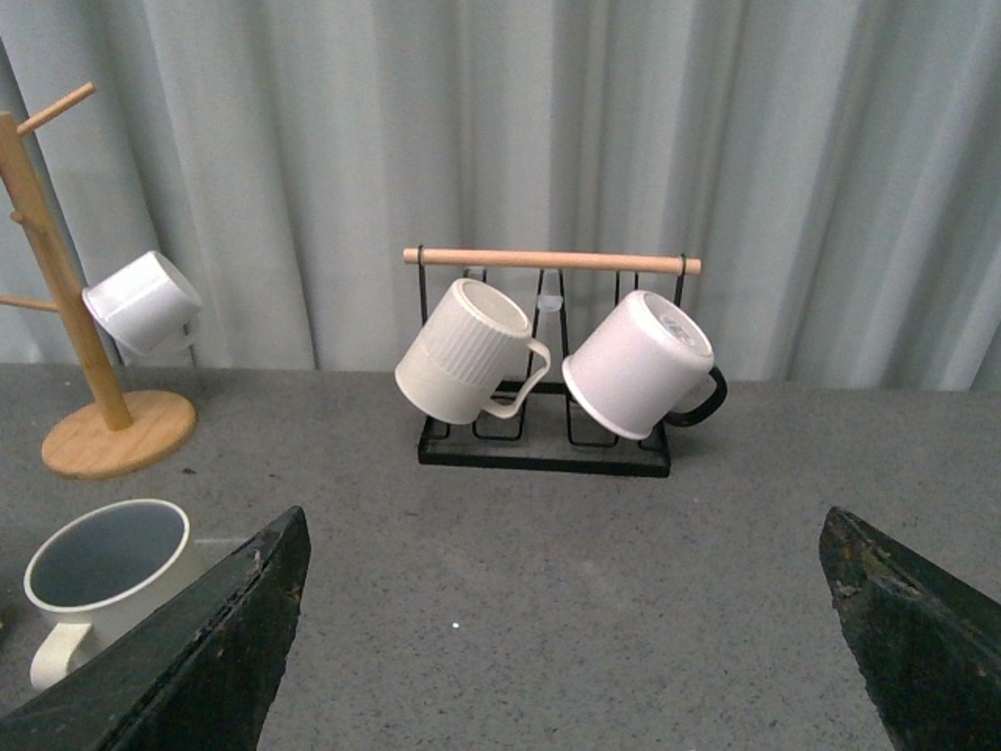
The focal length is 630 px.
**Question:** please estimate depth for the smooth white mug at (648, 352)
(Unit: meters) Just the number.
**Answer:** 0.458

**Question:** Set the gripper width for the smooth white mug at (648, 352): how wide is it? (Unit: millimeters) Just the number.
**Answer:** 108

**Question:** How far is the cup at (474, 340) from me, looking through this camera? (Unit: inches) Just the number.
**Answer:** 18.8

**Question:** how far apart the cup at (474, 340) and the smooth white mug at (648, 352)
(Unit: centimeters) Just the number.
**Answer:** 13.0

